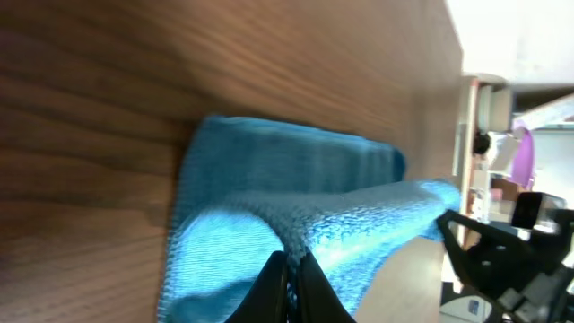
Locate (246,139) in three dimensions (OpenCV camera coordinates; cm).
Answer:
(-2.3, -1.2, 15.6)

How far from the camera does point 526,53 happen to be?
831 mm

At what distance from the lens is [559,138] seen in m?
2.388

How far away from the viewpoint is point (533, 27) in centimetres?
68.8

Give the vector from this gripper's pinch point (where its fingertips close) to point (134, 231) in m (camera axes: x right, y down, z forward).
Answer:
(-0.061, -0.006, 0.022)

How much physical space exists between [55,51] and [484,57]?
1.069 m

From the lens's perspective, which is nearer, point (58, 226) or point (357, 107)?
point (58, 226)

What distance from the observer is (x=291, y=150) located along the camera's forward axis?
0.613ft

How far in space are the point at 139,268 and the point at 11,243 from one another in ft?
0.144

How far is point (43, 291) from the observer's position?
9.5 centimetres

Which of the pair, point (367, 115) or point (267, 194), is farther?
point (367, 115)

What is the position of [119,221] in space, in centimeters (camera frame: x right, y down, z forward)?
(-6.5, 2.3, 11.2)

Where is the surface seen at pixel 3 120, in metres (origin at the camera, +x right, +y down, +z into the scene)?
(-0.083, -0.012, 0.084)

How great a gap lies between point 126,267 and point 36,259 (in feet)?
0.098

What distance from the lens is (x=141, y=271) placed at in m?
0.120

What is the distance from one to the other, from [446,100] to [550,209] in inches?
15.66

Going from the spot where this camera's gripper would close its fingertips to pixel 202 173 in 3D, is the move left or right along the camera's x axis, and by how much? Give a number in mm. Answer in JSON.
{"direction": "left", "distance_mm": 40}

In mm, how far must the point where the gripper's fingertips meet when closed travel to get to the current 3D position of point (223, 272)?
69

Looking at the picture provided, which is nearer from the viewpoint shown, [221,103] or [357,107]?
[221,103]

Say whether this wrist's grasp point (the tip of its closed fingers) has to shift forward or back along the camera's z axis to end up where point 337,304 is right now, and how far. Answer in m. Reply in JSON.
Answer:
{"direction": "back", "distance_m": 0.034}

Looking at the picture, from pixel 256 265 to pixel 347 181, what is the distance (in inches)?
4.62

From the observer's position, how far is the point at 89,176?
0.102 meters

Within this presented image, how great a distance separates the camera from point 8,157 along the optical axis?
85 mm

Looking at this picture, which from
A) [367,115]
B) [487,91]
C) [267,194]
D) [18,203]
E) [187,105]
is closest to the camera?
[18,203]

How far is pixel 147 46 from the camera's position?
115 mm

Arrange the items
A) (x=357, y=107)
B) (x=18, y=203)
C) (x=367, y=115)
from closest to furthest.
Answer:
(x=18, y=203) → (x=357, y=107) → (x=367, y=115)

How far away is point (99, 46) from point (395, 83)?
12.77 inches
